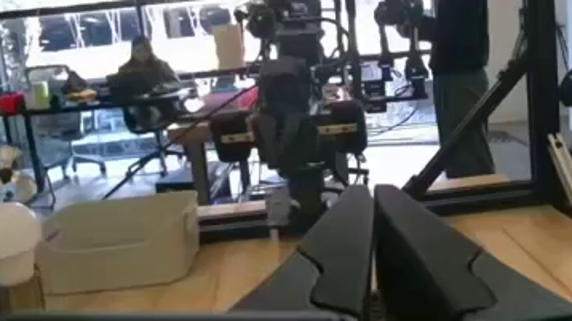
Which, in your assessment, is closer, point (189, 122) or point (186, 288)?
point (186, 288)

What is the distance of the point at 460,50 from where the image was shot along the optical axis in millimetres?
1887

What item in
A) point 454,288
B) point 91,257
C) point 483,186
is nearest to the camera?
point 454,288

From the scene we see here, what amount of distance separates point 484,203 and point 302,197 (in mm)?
274

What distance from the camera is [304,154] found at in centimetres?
62.0

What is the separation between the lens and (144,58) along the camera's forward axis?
3730 mm

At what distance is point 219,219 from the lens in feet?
2.748

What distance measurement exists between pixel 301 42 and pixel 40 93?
3.622 metres

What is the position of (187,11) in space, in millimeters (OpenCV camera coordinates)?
(-828, -1261, 4379)

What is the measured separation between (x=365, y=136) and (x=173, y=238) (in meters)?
0.264

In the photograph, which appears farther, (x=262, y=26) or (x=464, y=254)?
(x=262, y=26)

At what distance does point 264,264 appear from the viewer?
68.5 cm

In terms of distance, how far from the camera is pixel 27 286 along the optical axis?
52.9 centimetres

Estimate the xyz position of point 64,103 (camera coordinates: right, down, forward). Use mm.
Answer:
(-1553, -411, 3748)

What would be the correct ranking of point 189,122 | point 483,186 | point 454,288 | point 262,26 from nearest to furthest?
point 454,288
point 262,26
point 483,186
point 189,122

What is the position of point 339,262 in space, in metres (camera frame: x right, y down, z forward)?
(0.007, 0.014, 0.071)

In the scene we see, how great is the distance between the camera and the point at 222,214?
852 mm

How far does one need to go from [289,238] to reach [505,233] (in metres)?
0.296

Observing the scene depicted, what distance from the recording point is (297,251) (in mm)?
76

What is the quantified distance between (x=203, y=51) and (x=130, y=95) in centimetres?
94.7

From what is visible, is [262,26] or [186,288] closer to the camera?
[186,288]

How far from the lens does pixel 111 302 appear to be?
63.1 cm

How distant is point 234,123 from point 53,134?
3.707 m
